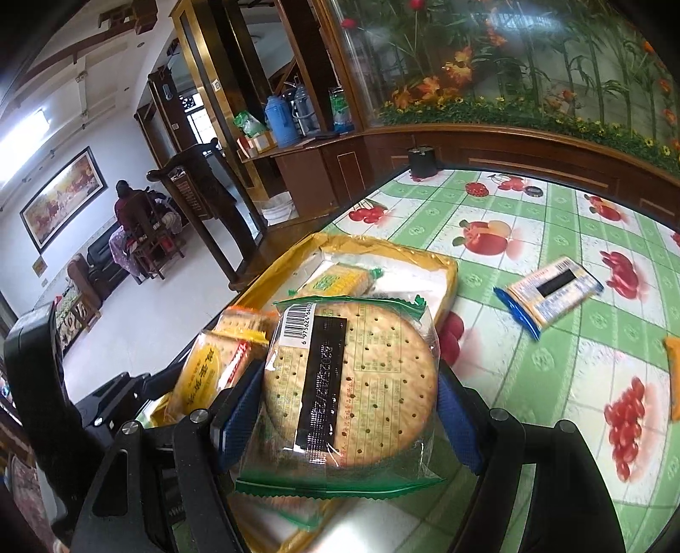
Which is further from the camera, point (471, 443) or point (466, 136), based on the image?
point (466, 136)

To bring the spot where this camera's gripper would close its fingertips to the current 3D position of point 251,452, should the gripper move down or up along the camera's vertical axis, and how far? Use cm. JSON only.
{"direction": "down", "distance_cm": 2.9}

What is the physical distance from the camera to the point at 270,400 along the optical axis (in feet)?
0.31

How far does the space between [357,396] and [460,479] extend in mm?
120

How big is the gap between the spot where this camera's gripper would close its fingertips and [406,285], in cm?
16.2

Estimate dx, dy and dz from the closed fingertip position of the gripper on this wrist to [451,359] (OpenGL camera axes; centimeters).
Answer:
(8.7, -1.9, -7.2)

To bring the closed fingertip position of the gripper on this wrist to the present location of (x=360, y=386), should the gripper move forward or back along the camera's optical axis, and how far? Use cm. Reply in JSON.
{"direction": "back", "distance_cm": 3.4}

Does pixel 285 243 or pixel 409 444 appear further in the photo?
pixel 285 243

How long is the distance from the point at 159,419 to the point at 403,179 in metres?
0.56

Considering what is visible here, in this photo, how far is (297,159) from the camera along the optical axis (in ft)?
4.52

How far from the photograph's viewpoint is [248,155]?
164.6cm

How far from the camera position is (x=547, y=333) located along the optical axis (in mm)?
184

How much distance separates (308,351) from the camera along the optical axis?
0.10 meters

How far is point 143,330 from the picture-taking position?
1.83 meters

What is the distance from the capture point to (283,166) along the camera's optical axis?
148.7cm

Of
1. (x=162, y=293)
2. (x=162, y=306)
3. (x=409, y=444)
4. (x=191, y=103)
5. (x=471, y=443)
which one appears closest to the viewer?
(x=471, y=443)

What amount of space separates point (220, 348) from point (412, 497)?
169 millimetres

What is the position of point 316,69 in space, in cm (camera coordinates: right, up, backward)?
(-17.2, 125.4, -106.5)

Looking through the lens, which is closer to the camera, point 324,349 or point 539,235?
point 324,349

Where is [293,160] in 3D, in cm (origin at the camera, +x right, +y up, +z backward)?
(-32.0, 79.3, -140.2)

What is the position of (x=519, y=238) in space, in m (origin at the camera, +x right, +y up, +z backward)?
(0.224, 0.071, -0.282)

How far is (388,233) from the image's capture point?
1.193 feet

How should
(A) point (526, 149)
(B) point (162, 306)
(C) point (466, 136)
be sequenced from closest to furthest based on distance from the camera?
(A) point (526, 149) → (C) point (466, 136) → (B) point (162, 306)

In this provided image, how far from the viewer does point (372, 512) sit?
0.429 feet

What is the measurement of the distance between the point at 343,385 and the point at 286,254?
0.23 m

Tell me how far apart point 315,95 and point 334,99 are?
11.9 cm

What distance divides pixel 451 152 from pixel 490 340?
3.632ft
